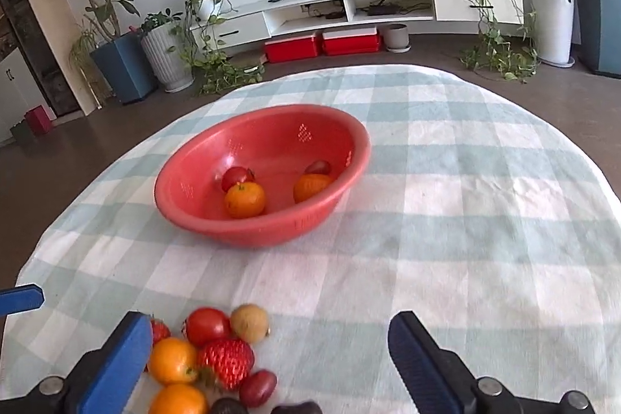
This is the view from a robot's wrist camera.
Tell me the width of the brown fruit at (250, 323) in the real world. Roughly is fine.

25 mm

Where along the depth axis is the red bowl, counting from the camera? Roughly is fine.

371 mm

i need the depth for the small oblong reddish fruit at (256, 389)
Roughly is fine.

190 mm

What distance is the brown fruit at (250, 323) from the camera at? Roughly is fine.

218 mm

